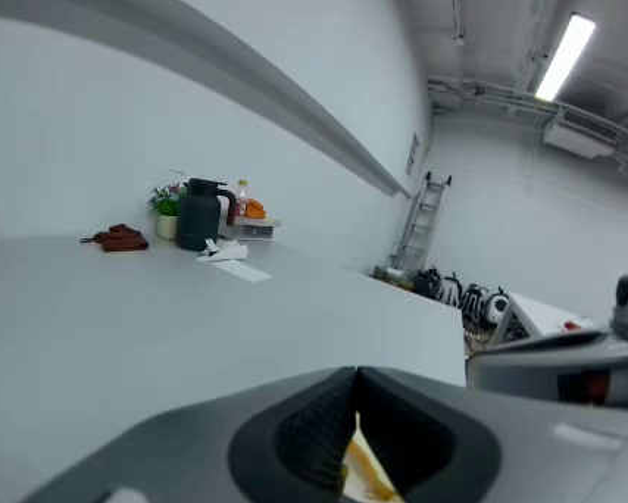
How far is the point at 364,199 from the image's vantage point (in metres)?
2.085

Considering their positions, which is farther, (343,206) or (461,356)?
(343,206)

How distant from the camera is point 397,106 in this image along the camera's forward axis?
178.5 cm

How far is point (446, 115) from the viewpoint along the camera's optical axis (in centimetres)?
287.6

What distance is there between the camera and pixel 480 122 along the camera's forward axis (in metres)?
2.599

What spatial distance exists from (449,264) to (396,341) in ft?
10.283

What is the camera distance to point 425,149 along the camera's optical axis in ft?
10.065

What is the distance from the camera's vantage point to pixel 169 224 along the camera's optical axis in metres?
0.684

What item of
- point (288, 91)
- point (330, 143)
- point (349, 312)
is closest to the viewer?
point (349, 312)

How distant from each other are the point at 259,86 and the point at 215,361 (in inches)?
41.72

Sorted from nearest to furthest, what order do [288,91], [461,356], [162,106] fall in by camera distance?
[461,356] < [162,106] < [288,91]

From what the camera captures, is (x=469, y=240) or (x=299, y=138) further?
(x=469, y=240)

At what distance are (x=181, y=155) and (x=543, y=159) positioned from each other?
4.182 metres

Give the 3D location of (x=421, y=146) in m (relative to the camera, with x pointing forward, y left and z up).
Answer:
(2.784, -1.501, 1.538)

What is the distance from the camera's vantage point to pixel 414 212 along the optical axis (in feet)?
10.315

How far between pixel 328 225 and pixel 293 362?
57.18 inches

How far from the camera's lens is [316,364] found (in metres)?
0.295

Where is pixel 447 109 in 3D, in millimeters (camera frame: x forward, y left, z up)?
(2785, -2044, 2300)

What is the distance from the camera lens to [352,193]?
1.861 m

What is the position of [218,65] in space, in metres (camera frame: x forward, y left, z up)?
(0.688, 0.385, 0.701)

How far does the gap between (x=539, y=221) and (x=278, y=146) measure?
11.633 feet

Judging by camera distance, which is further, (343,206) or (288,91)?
(343,206)

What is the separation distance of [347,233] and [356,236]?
22.5 cm
